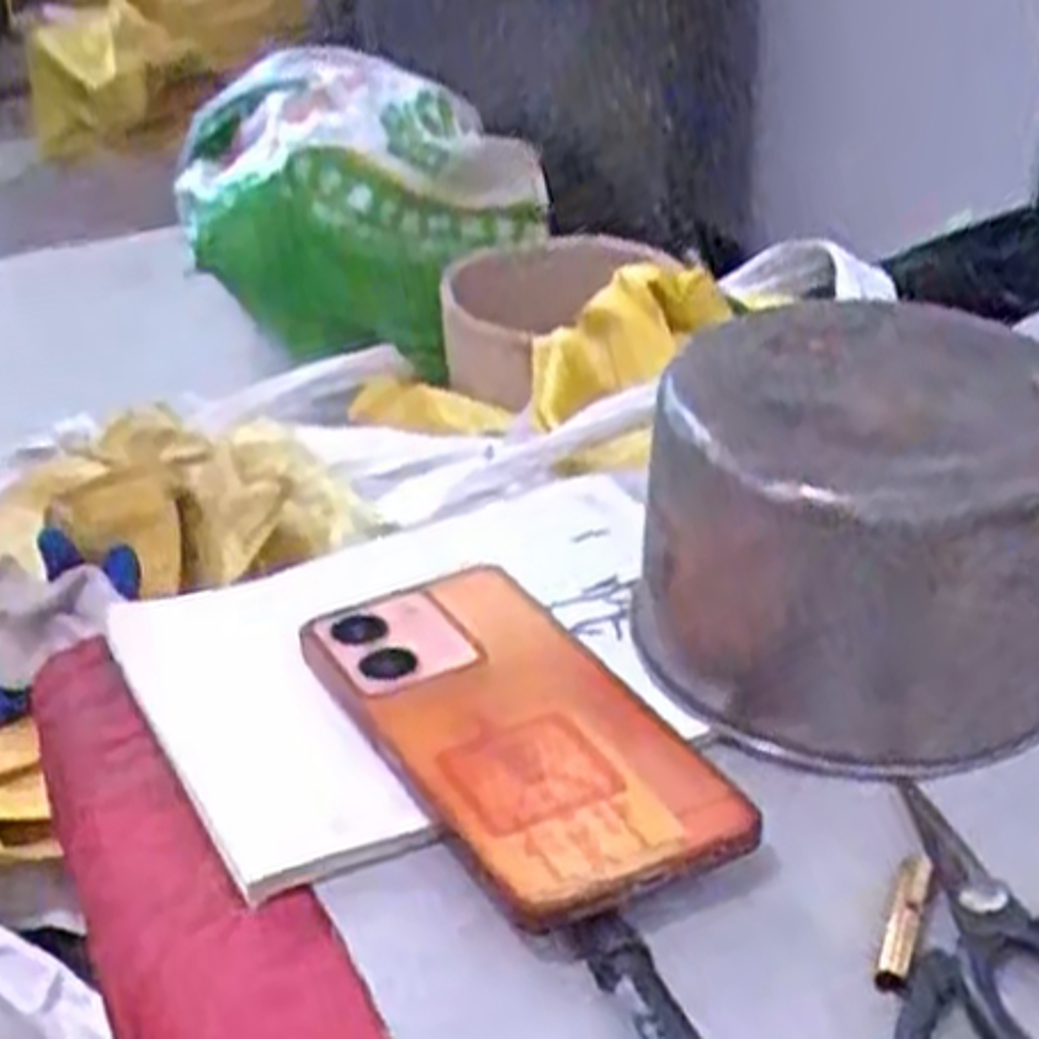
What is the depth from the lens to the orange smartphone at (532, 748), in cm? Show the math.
Edge pixels: (301, 633), (759, 841)
Actual size across the line of sight ≈ 15.3 cm
Size in pixels = sqrt((759 - 301)^2 + (841 - 633)^2) = 503 px
Focal length ≈ 1760 px
Depth = focal length * actual size / size in pixels = 1760 * 15.3 / 503 = 53.5 cm
